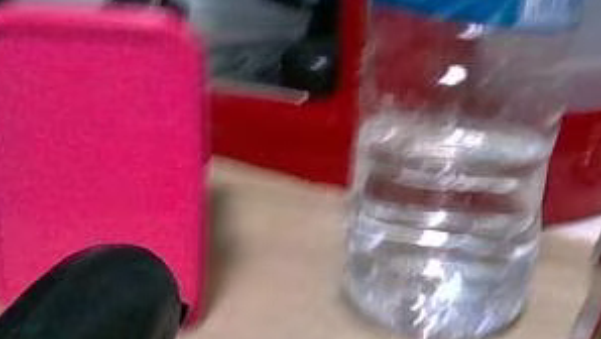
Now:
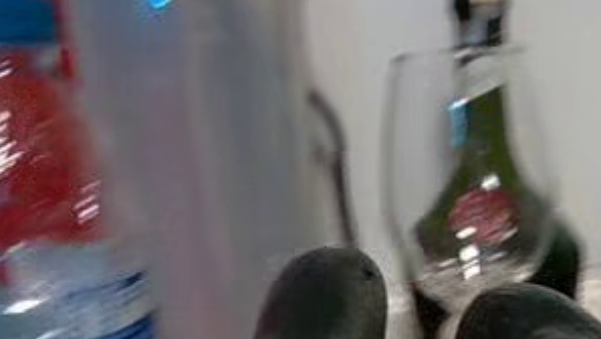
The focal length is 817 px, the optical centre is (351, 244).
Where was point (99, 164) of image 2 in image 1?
out of view
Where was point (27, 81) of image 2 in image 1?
out of view
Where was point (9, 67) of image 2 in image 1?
out of view
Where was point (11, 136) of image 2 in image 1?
out of view
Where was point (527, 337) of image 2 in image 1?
on the gripper
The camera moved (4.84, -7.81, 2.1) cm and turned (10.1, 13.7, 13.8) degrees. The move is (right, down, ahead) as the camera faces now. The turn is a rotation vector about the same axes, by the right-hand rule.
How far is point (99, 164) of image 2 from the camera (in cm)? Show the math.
Same point in image 1: out of view, so can't triangulate
Estimated depth ≈ 21.9 cm
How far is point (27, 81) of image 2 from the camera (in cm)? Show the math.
Same point in image 1: out of view, so can't triangulate
Estimated depth ≈ 20.5 cm
